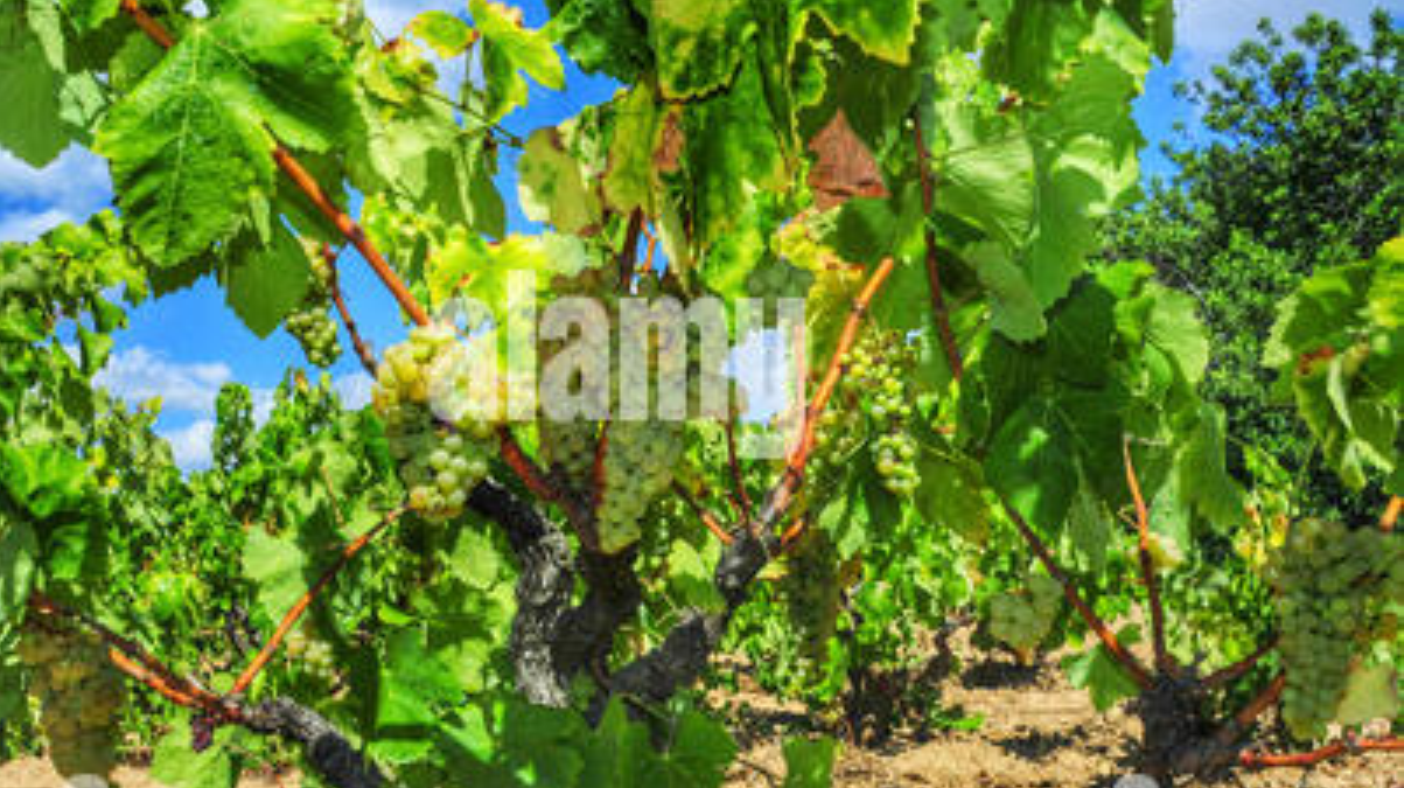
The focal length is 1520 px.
Question: what's the real distance the bunch of grapes seen at 642,443 to the vine stem seen at 365,253
Use m. Round it.
Answer: about 0.25 m

Question: Tell me how far into the scene the bunch of grapes seen at 642,443 sits, measured from the camera. Use m. Round it.
Answer: about 1.10 m

